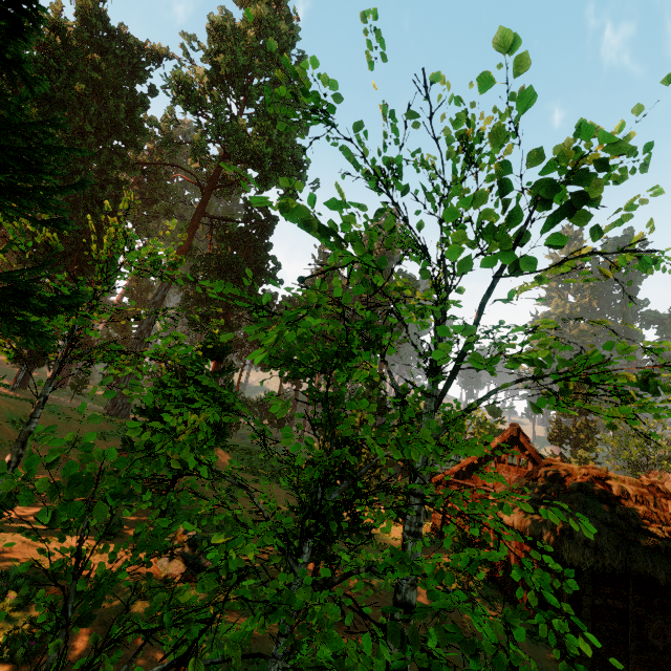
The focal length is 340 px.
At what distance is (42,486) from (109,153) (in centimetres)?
4253

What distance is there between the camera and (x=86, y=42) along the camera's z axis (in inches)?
1205

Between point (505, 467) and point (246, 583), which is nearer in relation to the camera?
point (246, 583)

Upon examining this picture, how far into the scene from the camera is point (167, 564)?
11469mm

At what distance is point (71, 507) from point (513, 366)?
726cm

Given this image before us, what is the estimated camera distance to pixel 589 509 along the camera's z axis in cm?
1292

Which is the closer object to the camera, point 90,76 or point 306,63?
point 306,63

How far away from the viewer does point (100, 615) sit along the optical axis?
7.79 m

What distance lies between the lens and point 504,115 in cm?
541

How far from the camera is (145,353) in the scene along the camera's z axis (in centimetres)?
1155

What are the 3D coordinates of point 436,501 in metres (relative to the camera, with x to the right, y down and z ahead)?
(1.14, 1.87, 3.78)

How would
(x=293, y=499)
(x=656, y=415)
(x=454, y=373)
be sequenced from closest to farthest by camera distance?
(x=454, y=373) < (x=656, y=415) < (x=293, y=499)

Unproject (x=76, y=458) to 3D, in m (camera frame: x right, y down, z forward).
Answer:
(-15.99, 7.59, 20.67)

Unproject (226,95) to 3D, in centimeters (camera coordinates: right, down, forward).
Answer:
(-1171, -2586, 3622)

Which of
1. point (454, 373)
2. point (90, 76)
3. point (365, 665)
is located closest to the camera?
point (365, 665)

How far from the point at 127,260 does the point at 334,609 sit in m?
14.8

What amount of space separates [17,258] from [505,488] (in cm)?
4570

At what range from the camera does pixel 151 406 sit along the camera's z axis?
609cm

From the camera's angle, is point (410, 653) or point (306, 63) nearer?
point (410, 653)

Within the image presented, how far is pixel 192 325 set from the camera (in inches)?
1341

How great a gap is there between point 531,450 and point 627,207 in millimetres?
18479

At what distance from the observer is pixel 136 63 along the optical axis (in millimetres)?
34812

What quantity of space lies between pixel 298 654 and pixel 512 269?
578 centimetres
